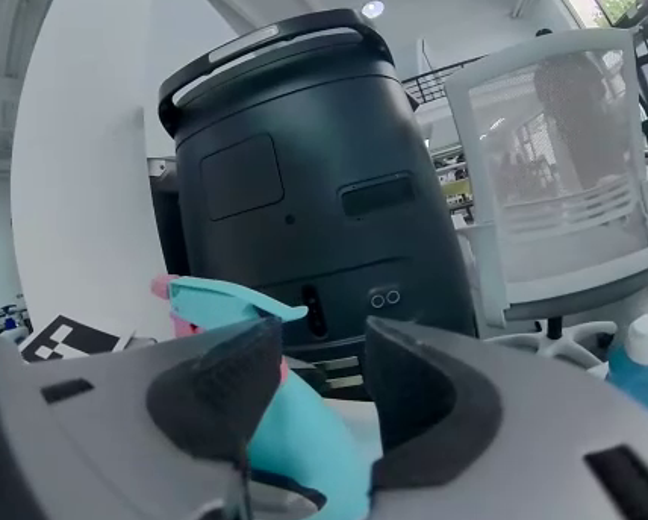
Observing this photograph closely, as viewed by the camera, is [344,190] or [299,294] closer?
[344,190]

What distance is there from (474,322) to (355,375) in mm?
248

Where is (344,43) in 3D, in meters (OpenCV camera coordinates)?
(0.038, -0.381, 0.291)

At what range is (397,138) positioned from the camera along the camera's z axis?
1.067 ft

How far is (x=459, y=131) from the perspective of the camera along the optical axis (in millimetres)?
359

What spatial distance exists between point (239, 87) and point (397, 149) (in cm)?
30.7

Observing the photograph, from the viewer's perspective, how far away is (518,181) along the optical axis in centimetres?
35.1

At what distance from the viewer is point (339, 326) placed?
1.246 feet

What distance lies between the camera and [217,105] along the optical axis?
0.339m

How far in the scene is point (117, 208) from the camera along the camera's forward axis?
295 millimetres

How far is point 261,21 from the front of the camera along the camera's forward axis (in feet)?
10.365

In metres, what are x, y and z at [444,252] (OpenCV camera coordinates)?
(0.201, -0.007, 0.360)

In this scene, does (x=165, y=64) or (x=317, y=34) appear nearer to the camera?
(x=317, y=34)

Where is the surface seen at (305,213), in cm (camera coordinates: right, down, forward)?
(-3.0, -7.3, 35.0)

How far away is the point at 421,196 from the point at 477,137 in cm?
18.9

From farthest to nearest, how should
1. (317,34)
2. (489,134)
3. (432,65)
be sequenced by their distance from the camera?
(432,65) → (489,134) → (317,34)

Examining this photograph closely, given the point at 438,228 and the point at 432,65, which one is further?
the point at 432,65

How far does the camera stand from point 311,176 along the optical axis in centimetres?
33.8

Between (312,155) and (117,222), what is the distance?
344 millimetres

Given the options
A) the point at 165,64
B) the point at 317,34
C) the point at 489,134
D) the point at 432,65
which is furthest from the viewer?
the point at 432,65

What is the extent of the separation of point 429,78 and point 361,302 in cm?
626.0

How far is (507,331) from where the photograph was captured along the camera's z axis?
1.404 feet

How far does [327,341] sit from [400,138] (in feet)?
1.175
